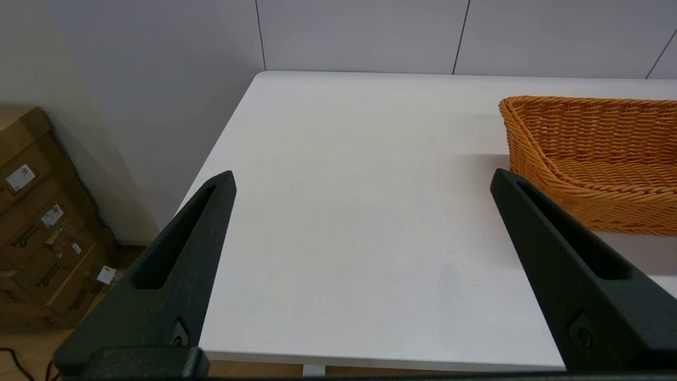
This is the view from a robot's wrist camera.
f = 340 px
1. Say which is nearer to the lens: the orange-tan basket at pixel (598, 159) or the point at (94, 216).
Of the orange-tan basket at pixel (598, 159) and the point at (94, 216), nearest the camera position is the orange-tan basket at pixel (598, 159).
